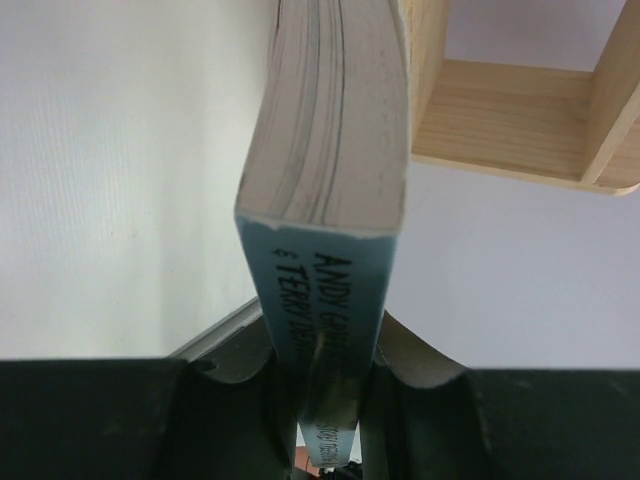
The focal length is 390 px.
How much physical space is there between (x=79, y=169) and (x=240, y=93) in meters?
0.237

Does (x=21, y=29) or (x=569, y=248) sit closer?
(x=21, y=29)

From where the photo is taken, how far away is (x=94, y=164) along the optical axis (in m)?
0.333

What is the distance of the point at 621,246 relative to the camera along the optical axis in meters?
0.601

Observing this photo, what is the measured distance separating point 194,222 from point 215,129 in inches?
4.53

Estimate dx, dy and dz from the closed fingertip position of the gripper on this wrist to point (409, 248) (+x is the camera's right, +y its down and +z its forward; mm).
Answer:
(157, -5, 586)

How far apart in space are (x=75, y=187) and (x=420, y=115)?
0.400 meters

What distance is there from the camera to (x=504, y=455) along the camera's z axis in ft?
0.096

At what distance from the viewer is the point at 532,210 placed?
0.634 m

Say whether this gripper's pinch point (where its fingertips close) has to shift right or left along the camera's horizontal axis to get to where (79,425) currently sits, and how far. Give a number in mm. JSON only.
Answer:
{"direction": "left", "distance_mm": 21}

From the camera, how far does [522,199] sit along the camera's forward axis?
0.635 m

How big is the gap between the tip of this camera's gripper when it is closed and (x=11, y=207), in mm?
267

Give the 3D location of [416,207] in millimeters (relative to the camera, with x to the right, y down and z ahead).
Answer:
(165, -60, 709)

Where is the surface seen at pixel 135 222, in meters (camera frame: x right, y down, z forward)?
(-0.190, -0.018, 0.390)

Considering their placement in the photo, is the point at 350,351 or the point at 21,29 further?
the point at 21,29

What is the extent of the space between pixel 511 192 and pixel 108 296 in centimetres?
59.5

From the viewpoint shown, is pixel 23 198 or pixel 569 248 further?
pixel 569 248

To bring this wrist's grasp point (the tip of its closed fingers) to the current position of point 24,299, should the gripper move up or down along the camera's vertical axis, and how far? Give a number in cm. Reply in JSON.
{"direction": "down", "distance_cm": 2.7}

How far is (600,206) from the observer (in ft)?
1.957

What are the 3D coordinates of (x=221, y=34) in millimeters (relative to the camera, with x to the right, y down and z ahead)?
(-117, -232, 436)

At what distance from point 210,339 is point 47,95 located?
1.251 feet

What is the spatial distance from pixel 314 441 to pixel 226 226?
44.4 cm

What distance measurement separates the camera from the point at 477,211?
668 millimetres

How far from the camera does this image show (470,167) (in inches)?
18.95

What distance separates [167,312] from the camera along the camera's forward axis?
18.53 inches

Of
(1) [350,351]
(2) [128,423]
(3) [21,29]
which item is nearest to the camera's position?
(2) [128,423]

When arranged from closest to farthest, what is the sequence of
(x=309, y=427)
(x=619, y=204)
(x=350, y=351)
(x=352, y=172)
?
(x=352, y=172) → (x=350, y=351) → (x=309, y=427) → (x=619, y=204)
